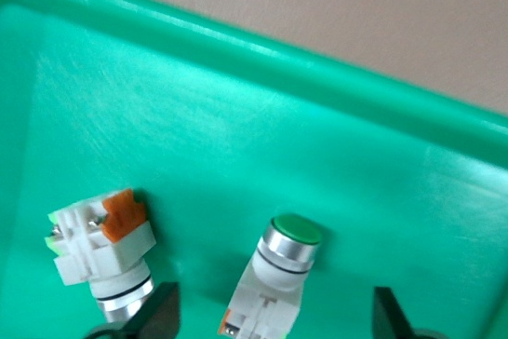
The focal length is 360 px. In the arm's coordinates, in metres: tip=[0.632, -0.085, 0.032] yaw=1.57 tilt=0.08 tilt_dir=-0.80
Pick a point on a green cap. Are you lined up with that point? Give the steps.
Green cap: pixel (297, 227)
Spot straight below the gripper: (276, 309)
Offset right in the picture ≈ 0.009 m
Offset up in the picture ≈ 0.033 m
Picture right, in the arm's axes = (cos(yaw), sin(yaw)) = (cos(1.57), sin(1.57)) = (0.001, 1.000)
Picture up, in the arm's axes = (-sin(yaw), cos(yaw)) = (-1.000, 0.001)
Move = offset right · picture right + offset up · picture up = 0.009 · (0.001, 1.000) + 0.033 · (-1.000, 0.001) = (-0.033, 0.009) m
New position = tip + move = (0.632, -0.085) + (-0.033, 0.009) = (0.599, -0.076) m
Distance to move = √((-0.033)² + 0.009²) = 0.034 m
Lined up (within 0.02 m)? 0.034 ≥ 0.02, so no
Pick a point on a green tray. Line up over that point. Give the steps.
Green tray: pixel (454, 204)
Spot straight below the gripper: (276, 309)
Offset right in the picture ≈ 0.088 m
Offset up in the picture ≈ 0.041 m
Picture right, in the arm's axes = (cos(yaw), sin(yaw)) = (cos(1.57), sin(1.57)) = (0.001, 1.000)
Picture up, in the arm's axes = (-sin(yaw), cos(yaw)) = (-1.000, 0.001)
Move = offset right · picture right + offset up · picture up = 0.088 · (0.001, 1.000) + 0.041 · (-1.000, 0.001) = (-0.041, 0.088) m
New position = tip + move = (0.632, -0.085) + (-0.041, 0.088) = (0.591, 0.003) m
Distance to move = √((-0.041)² + 0.088²) = 0.097 m
Already lined up (within 0.02 m)? 0.097 ≥ 0.02, so no
